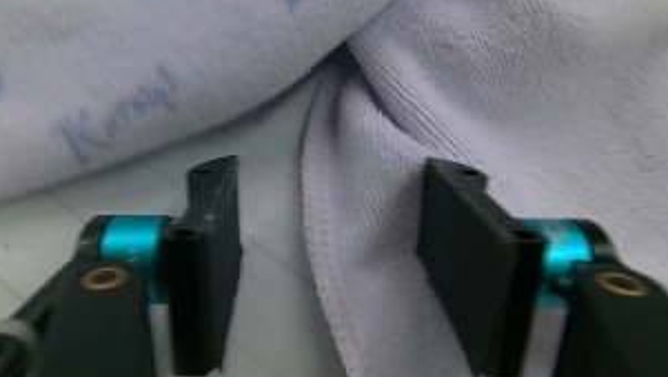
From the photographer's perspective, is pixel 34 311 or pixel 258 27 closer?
pixel 34 311

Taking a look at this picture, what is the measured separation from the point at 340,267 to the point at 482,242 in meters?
0.03

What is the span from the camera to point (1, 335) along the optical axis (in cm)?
5.8

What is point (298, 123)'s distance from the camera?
0.12 meters

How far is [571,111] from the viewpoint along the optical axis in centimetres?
11.7

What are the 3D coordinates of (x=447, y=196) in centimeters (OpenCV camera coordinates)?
(1.9, 0.1, 8.5)

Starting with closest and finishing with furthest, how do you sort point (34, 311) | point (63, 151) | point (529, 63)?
1. point (34, 311)
2. point (63, 151)
3. point (529, 63)

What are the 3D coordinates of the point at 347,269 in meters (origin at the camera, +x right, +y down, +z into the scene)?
(0.002, 0.015, 0.091)

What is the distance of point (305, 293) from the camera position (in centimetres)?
10.6

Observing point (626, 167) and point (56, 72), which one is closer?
point (56, 72)

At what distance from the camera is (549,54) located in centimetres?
10.9

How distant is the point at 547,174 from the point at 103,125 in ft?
0.32

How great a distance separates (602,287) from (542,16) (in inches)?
2.43

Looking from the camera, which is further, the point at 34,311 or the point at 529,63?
the point at 529,63

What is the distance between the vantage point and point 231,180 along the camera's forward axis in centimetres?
8.5

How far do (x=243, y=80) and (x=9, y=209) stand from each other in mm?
61

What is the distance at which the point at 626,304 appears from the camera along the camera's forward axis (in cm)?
6.7

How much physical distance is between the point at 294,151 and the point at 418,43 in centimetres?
4.0

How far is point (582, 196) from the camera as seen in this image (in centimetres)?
11.2

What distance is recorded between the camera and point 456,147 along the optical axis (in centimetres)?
10.2

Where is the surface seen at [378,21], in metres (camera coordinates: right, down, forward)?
(0.009, -0.035, 0.102)

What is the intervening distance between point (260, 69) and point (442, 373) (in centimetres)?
6.4

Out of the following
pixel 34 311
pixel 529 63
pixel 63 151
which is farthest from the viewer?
pixel 529 63
